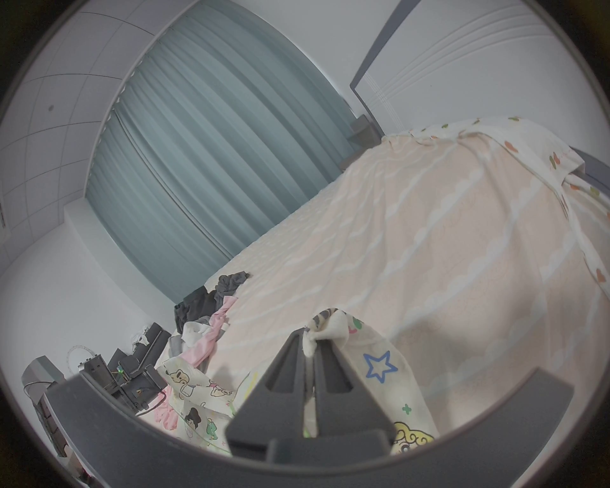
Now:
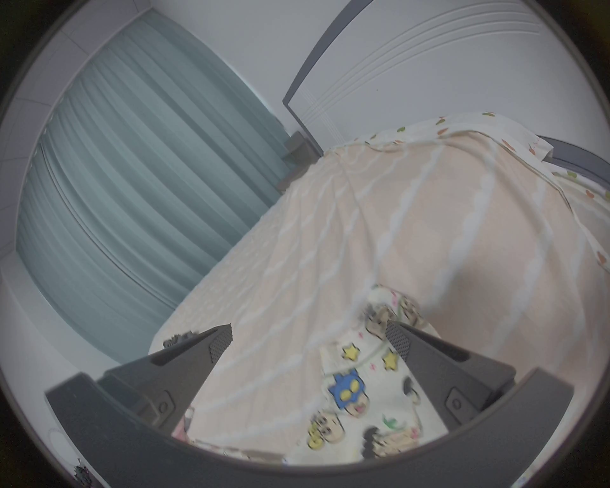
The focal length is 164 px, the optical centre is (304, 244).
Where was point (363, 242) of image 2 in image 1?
[381, 211]
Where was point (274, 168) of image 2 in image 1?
[339, 148]
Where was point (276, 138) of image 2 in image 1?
[343, 119]
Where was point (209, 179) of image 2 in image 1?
[277, 152]
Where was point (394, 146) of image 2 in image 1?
[429, 141]
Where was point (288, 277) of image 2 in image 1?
[328, 235]
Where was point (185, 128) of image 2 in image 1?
[258, 105]
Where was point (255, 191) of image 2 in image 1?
[318, 167]
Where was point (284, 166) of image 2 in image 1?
[349, 146]
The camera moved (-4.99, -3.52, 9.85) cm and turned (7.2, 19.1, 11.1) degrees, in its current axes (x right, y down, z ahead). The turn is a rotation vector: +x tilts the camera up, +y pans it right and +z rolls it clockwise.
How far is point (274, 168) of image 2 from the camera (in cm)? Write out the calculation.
Same point in image 1: (339, 148)
Lens distortion: too large to triangulate
Depth by eye ≈ 125.6 cm
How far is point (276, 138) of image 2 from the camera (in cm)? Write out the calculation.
Same point in image 1: (343, 119)
Lens distortion: too large to triangulate
Depth by eye ≈ 115.7 cm
